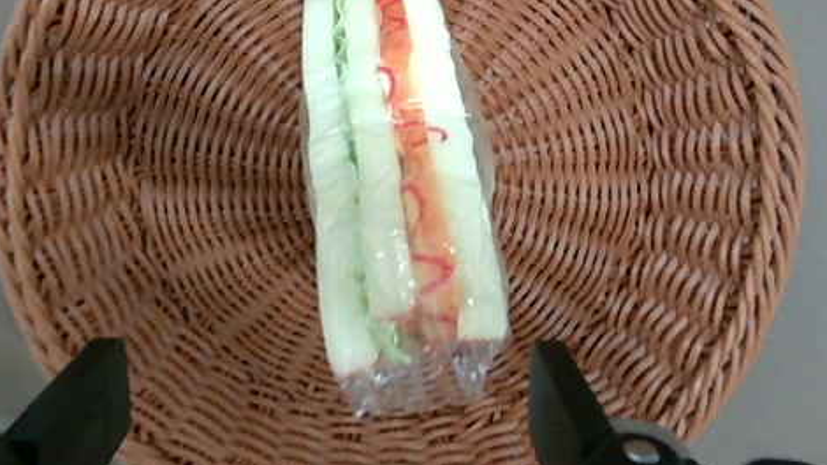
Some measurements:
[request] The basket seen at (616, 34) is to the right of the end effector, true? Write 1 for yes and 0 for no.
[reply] 1
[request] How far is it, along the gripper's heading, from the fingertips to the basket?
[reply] 12.5 cm.
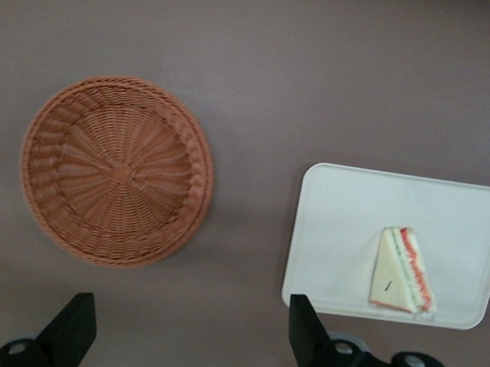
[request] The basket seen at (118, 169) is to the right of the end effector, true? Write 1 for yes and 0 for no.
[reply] 0
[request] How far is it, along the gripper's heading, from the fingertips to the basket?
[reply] 38.4 cm.
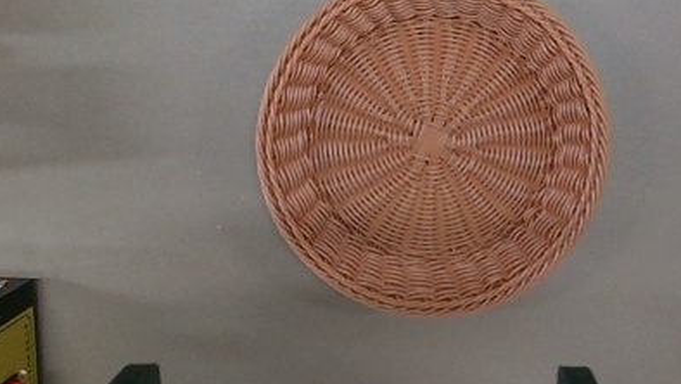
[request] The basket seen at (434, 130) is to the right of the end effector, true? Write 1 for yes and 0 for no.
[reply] 1
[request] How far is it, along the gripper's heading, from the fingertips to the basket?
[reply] 43.9 cm.
